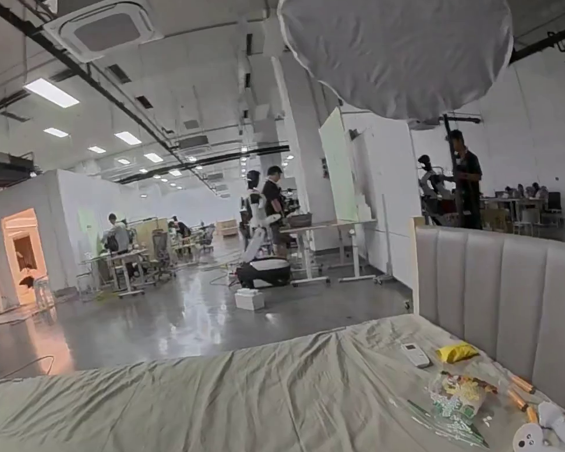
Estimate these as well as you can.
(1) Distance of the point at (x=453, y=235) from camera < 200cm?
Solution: Yep.
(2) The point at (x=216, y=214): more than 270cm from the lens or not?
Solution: Yep.
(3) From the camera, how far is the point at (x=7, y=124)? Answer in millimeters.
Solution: 4742
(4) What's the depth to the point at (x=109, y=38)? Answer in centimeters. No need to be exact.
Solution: 263
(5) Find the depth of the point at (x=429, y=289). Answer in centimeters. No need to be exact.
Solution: 113
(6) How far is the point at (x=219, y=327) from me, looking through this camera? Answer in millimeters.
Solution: 2816
